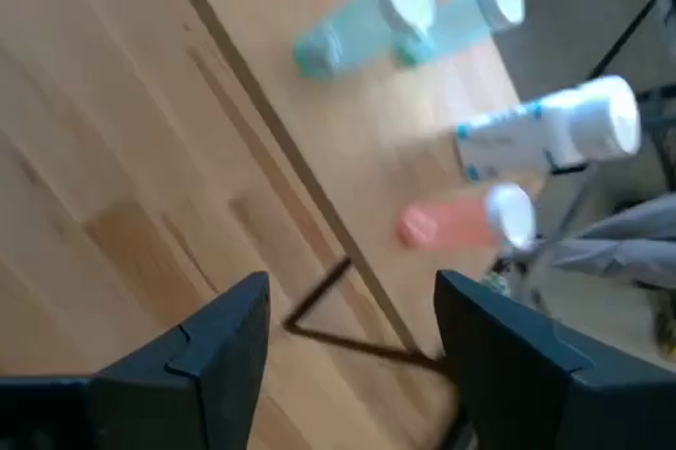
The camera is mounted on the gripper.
Horizontally, the small bottle at pixel [570, 128] is offset from the gripper to the right.
Only counting the approach direction, the small bottle at pixel [570, 128] is forward of the fingertip plane by 11.4 cm.
